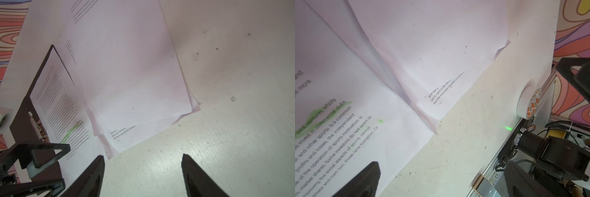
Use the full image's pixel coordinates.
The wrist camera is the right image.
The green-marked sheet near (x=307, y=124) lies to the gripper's left.
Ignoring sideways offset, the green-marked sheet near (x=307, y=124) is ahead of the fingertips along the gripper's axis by 1.9 cm.
